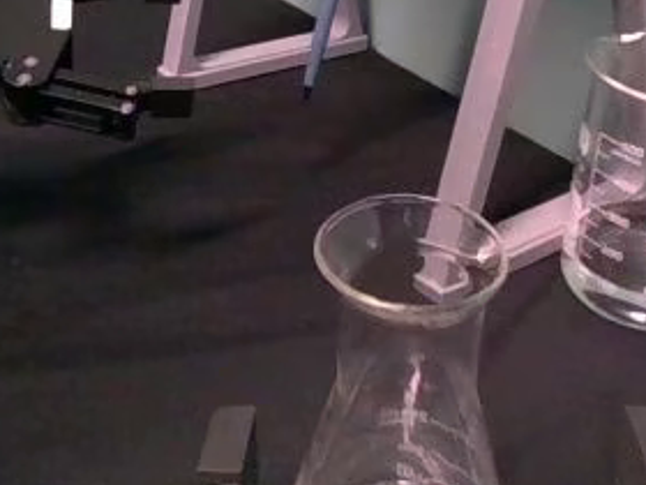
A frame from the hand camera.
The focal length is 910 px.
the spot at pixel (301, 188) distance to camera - 0.525 m
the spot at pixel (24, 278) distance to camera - 0.452 m
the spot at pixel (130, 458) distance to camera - 0.358 m
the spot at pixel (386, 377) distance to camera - 0.211 m
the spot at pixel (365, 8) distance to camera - 0.699 m
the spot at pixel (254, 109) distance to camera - 0.608 m
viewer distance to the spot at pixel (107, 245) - 0.475 m
